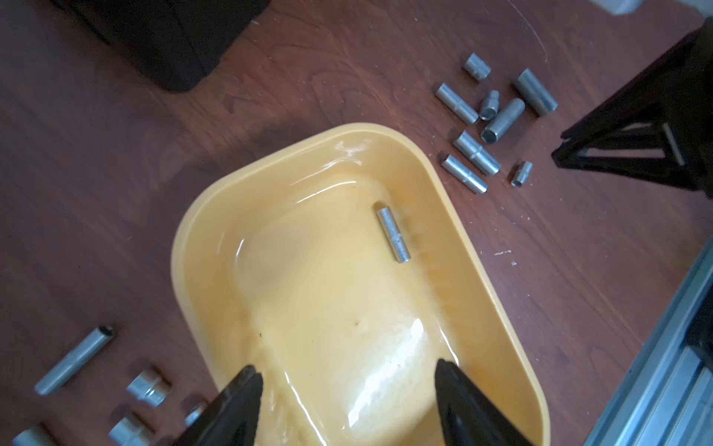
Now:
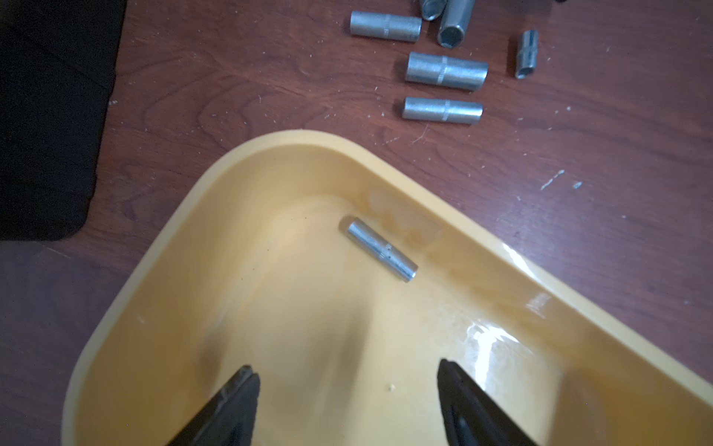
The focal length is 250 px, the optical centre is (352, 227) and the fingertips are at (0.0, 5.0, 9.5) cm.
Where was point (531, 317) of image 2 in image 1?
[463, 320]
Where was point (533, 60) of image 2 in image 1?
[523, 180]
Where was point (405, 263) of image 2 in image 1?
[404, 250]
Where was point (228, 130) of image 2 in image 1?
[329, 99]
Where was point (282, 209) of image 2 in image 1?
[342, 172]
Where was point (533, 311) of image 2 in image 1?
[468, 317]
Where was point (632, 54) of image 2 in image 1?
[570, 210]
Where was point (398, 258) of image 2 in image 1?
[402, 245]
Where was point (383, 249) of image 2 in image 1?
[395, 234]
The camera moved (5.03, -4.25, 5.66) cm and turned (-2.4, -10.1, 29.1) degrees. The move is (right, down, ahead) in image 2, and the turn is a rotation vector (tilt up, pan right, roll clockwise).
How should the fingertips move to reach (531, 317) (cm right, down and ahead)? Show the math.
Same point in image 1: (463, 320)
Lens distortion: small
Without the rotation = (463, 320) rotated by (2.4, 10.1, -29.1) degrees = (551, 235)
Disparity in y = 235 - 317 = -82 px
Pixels from centre = 235 - 227 = 8 px
Depth = (focal length · move down - pixels from centre · move ahead) / disparity = (250 · (-4.25) - 8 · 5.66) / (-82) = (-1062.5 - 45.28) / (-82) = -1107.78 / (-82) = 13.5 cm
Right of the camera ≈ 9.7 cm
Down from the camera ≈ 4.6 cm
Offset = (right, down, depth) - fingertips = (9.7, 4.6, 13.5) - (0.0, 5.0, 9.5) = (9.7, -0.4, 4.0) cm
Would closing now pinch that exact spot? no
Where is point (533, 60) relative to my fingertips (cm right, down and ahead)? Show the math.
Same point in image 1: (523, 180)
Lens distortion: small
Without the rotation = (523, 180) rotated by (2.4, 10.1, -29.1) degrees = (541, 60)
Disparity in x = 541 - 533 = 8 px, too small to triangulate
Depth ≈ 15.2 cm
Right of the camera ≈ 11.1 cm
Down from the camera ≈ -9.5 cm
Offset = (right, down, depth) - fingertips = (11.1, -9.5, 15.2) - (0.0, 5.0, 9.5) = (11.1, -14.5, 5.7) cm
Would closing now pinch that exact spot? no
